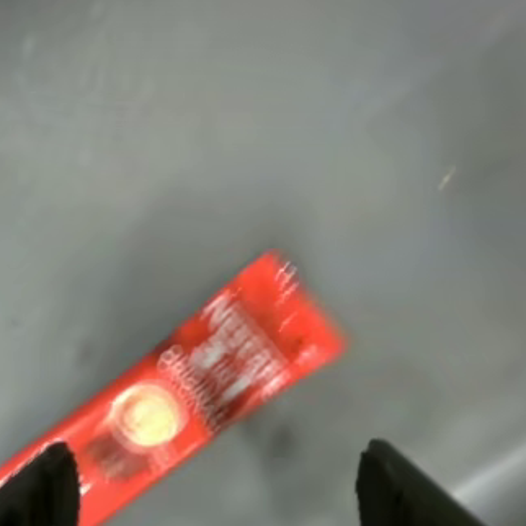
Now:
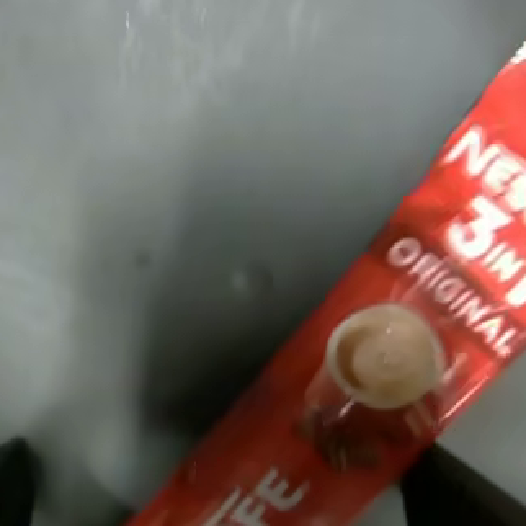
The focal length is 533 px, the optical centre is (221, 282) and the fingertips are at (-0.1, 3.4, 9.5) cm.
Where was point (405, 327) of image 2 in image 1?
[161, 400]
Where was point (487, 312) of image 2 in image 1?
[209, 400]
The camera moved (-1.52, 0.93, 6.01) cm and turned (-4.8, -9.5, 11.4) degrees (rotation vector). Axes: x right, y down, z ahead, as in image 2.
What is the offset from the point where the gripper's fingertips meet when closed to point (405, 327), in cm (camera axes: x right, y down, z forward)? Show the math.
In image 1: (161, 400)
Lens distortion: small
Corrected for the turn = (161, 400) rotated by (4.8, 9.5, -11.4) degrees = (269, 355)
Disparity in x = 269 − 405 = -136 px
Pixels from centre = 269 − 221 = 48 px
Depth = (focal length × move right − pixels from centre × move ahead) / disparity = (533 × (-1.52) − 48 × 6.01) / (-136) = (-810.16 − 288.48) / (-136) = -1098.64 / (-136) = 8.1 cm
Right of the camera = (x − centre x) × depth / focal length = (405 − 221) × 8.1 / 533 = 2.8 cm
Down from the camera = (y − centre y) × depth / focal length = (327 − 282) × 8.1 / 533 = 0.7 cm
Offset = (right, down, depth) − fingertips = (2.8, 0.7, 8.1) − (-0.1, 3.4, 9.5) = (2.9, -2.7, -1.4) cm
If I closed now, would that point be between the fingertips? no
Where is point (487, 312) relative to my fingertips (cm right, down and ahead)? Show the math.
In image 1: (209, 400)
Lens distortion: small
Corrected for the turn = (209, 400) rotated by (4.8, 9.5, -11.4) degrees = (316, 347)
Disparity in x = 316 − 487 = -171 px
Pixels from centre = 316 − 221 = 95 px
Depth = (focal length × move right − pixels from centre × move ahead) / disparity = (533 × (-1.52) − 95 × 6.01) / (-171) = (-810.16 − 570.95) / (-171) = -1381.11 / (-171) = 8.1 cm
Right of the camera = (x − centre x) × depth / focal length = (487 − 221) × 8.1 / 533 = 4.0 cm
Down from the camera = (y − centre y) × depth / focal length = (312 − 282) × 8.1 / 533 = 0.5 cm
Offset = (right, down, depth) − fingertips = (4.0, 0.5, 8.1) − (-0.1, 3.4, 9.5) = (4.1, -2.9, -1.4) cm
If I closed now, would that point be between the fingertips? no
